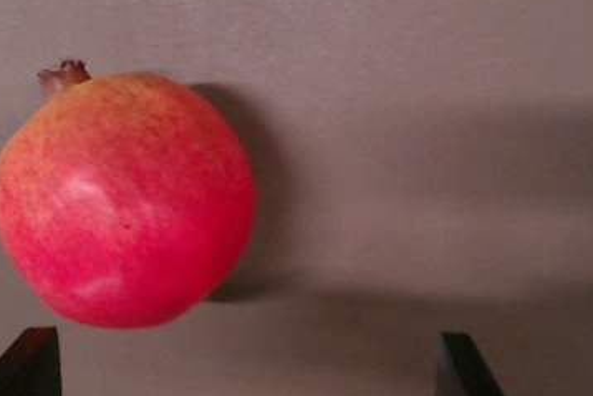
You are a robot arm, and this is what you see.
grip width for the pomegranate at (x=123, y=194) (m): 0.08
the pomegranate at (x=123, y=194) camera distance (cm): 17
